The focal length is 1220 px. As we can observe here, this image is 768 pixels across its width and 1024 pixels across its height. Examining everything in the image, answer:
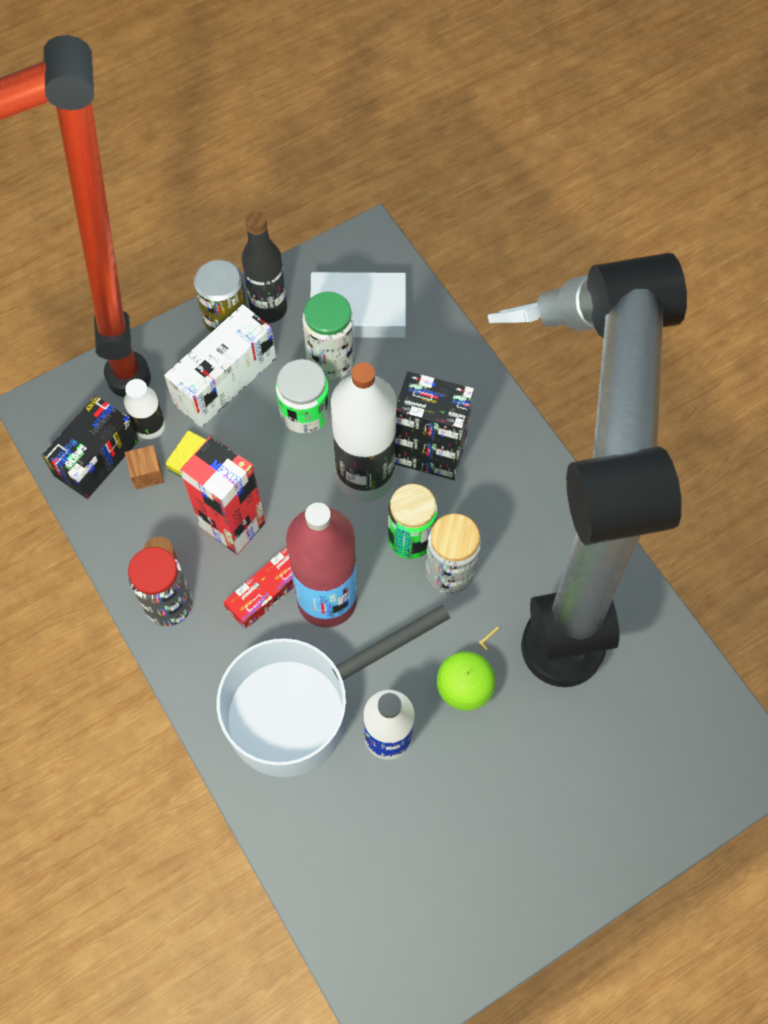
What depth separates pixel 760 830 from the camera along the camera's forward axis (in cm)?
230.7

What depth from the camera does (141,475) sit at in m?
1.799

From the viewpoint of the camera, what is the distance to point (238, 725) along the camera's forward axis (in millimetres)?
1691

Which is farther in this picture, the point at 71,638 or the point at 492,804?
the point at 71,638

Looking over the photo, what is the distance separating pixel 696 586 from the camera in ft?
8.205

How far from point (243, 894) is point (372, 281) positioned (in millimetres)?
1146

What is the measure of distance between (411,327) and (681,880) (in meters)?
1.152

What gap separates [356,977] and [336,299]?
37.15 inches

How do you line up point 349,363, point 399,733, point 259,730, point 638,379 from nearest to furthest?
point 638,379, point 399,733, point 259,730, point 349,363

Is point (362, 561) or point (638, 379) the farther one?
point (362, 561)

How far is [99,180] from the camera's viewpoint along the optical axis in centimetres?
146.1

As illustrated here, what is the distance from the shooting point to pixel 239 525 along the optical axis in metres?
1.726

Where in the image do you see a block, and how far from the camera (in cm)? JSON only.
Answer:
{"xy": [144, 467], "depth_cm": 180.3}

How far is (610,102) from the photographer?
3001 millimetres

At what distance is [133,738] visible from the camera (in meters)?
2.369

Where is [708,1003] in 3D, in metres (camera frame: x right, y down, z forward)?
(0.582, 0.882, 2.186)

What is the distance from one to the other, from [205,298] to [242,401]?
6.59 inches

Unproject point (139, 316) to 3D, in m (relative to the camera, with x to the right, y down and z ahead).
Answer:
(-0.552, -0.441, 2.749)
